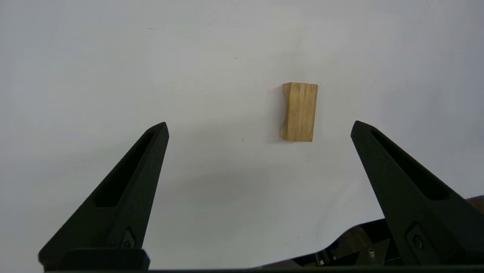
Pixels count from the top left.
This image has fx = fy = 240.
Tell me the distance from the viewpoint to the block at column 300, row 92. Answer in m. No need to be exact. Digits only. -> 0.24
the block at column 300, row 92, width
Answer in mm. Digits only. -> 31
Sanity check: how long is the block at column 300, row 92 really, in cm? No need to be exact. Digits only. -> 6
